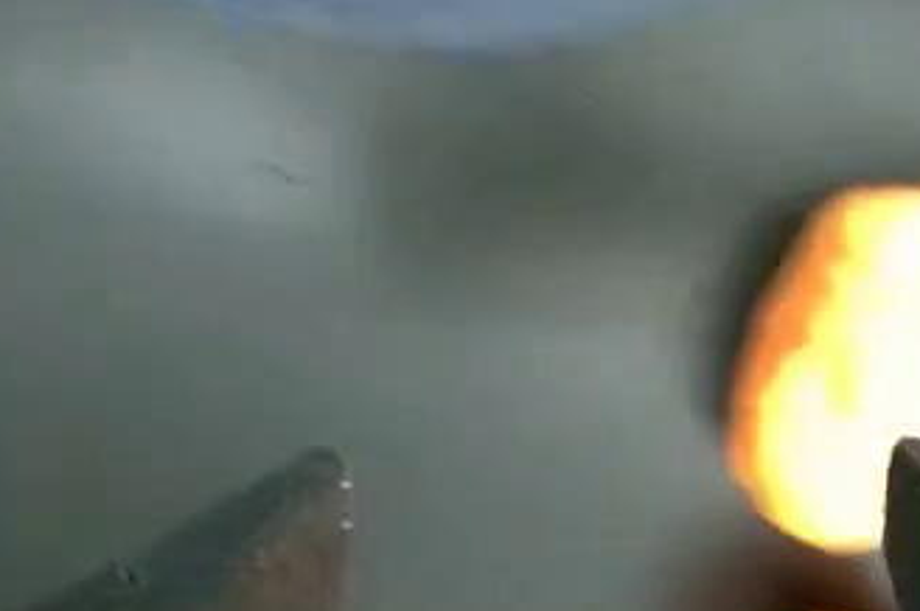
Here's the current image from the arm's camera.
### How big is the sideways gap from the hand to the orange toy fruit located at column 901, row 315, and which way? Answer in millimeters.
68 mm right.

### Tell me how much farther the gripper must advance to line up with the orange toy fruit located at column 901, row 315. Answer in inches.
3.7 in.

